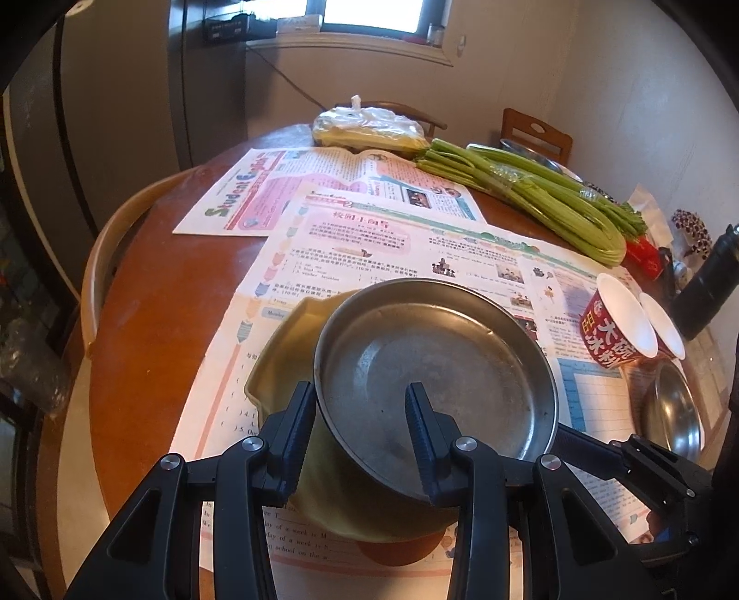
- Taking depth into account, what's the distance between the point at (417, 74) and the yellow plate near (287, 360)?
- Approximately 137.7 cm
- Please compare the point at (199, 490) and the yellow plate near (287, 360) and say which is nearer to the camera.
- The point at (199, 490)
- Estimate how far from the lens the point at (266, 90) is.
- Approximately 91.9 cm
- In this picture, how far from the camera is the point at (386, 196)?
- Approximately 33.5 cm
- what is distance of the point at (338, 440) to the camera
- Approximately 10.7 cm
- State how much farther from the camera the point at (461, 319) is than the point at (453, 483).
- Approximately 11.3 cm
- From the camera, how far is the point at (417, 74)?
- Approximately 91.8 cm
